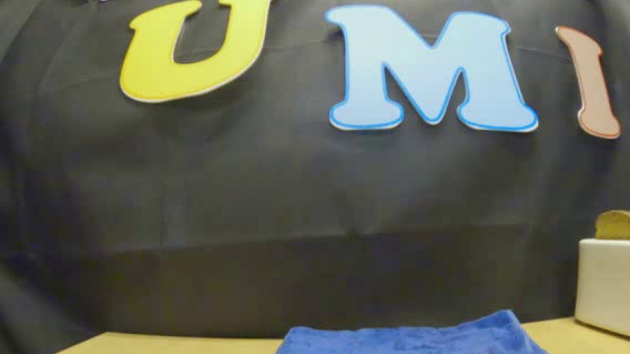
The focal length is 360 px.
Could you estimate how far the spot at (348, 87) is from the camera? No need to be exact.
61 cm.
What's the distance between the spot at (417, 264) and the spot at (592, 203)? No need to be exact.
39 cm.
Guess how far the spot at (400, 302) is from the lens. No need to be exact.
52 cm.
How far into the scene is the spot at (417, 264), counting from the camera? No need to be exact.
53 cm.
How far does the spot at (428, 145) sit from the spot at (348, 87)? No need to be exact.
18 cm.
How much distance separates the camera from the spot at (191, 128)? No need to be exact.
61 cm.
